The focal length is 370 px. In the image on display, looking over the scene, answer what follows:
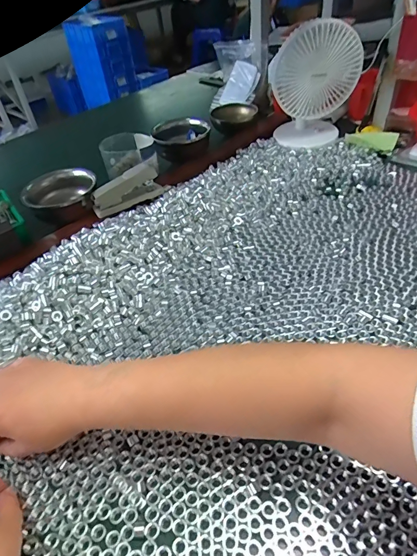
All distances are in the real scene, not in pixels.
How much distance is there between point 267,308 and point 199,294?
0.298ft

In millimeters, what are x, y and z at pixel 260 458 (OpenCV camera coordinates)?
(46, 160, 328)

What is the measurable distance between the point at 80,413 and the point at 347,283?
1.138 feet

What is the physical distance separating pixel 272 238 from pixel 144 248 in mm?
192

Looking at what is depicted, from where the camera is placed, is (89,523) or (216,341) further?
(216,341)

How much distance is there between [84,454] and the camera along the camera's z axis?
0.35 meters

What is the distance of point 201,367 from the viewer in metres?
0.27

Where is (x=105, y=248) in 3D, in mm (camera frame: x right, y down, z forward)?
(-146, -42, 523)

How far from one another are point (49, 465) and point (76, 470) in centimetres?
2.8

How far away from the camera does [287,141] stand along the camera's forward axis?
0.80 m

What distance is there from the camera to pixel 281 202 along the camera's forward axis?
0.62 m

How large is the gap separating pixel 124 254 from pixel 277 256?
0.718 ft

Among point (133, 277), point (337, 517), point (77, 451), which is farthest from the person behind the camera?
point (133, 277)

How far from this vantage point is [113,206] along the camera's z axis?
0.62 m

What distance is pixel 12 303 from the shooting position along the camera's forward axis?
0.45 meters

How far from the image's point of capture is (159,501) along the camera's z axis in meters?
0.31

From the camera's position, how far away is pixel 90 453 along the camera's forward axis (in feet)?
1.15

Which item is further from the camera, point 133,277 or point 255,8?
point 255,8

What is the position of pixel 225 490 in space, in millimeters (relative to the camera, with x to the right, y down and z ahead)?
(15, 180, 312)

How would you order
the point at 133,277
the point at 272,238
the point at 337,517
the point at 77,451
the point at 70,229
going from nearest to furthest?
the point at 337,517 → the point at 77,451 → the point at 133,277 → the point at 272,238 → the point at 70,229

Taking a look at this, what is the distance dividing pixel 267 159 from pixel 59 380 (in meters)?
0.56

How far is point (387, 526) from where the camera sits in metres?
0.28

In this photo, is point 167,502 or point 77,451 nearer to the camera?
point 167,502
